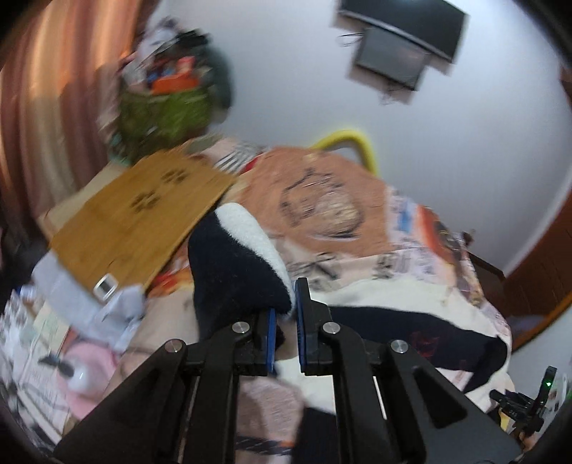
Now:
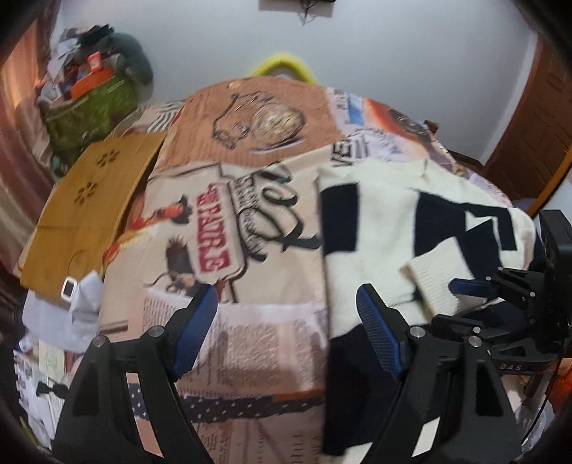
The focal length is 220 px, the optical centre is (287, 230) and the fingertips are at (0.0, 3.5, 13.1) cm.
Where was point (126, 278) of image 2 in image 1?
[181, 317]
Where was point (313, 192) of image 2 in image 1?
[351, 301]
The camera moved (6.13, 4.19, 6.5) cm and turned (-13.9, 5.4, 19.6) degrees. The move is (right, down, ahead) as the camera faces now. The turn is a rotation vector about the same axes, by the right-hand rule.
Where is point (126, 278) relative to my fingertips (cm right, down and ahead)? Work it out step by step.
Match in image 1: (181, 317)
Lens distortion: too large to triangulate
Estimated depth ≈ 20.6 cm
Right of the camera ≈ -19.1 cm
Down from the camera ≈ 5.7 cm
Offset = (right, down, depth) - fingertips = (-19.1, 5.7, 20.6) - (0.0, 3.5, 13.1) = (-19.1, 2.2, 7.5) cm
Between the fingers? no
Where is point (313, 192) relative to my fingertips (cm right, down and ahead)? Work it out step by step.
Match in image 1: (351, 301)
Lens distortion: too large to triangulate
Estimated depth ≈ 32.3 cm
Right of the camera = (x - centre x) * depth / focal length = (313 - 287) * 32.3 / 220 = 3.8 cm
Down from the camera = (y - centre y) * depth / focal length = (192 - 230) * 32.3 / 220 = -5.6 cm
Offset = (right, down, depth) - fingertips = (3.8, -5.6, 32.3) - (0.0, 3.5, 13.1) = (3.8, -9.1, 19.2) cm
Between the fingers? no
